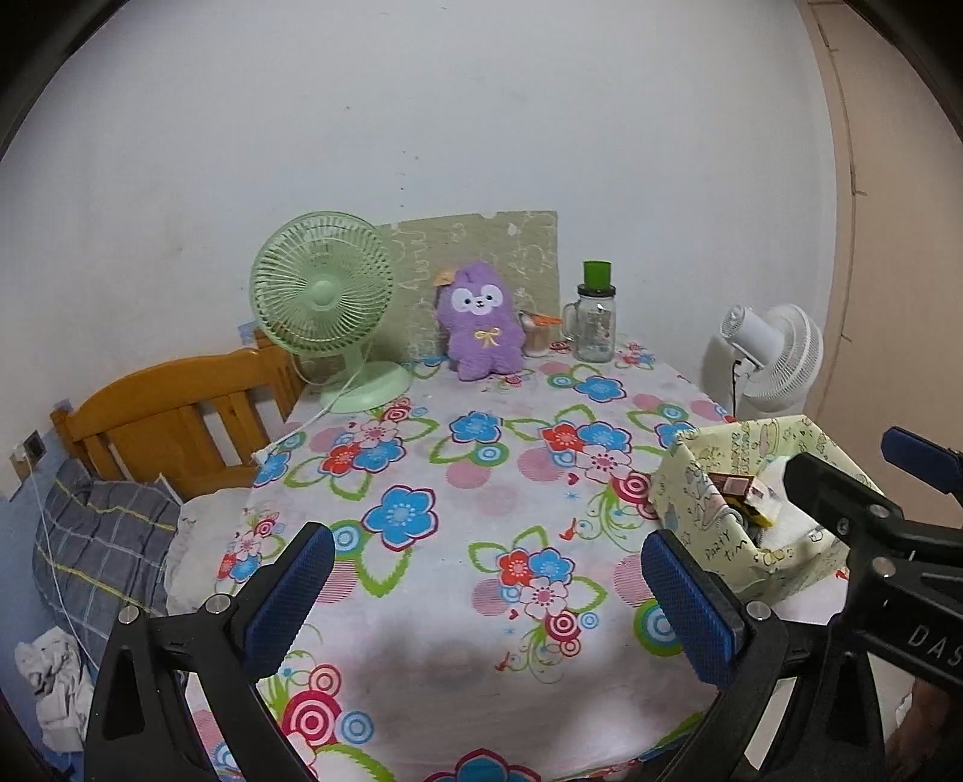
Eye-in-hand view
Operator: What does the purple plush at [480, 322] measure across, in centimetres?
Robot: ~13.8 cm
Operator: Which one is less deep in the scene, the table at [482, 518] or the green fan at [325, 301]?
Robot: The table
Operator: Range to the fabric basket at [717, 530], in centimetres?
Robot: ~22.8 cm
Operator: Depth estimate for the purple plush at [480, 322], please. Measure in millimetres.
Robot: ~633 mm
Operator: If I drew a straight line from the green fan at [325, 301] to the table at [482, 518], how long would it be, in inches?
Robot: ~13.7 in
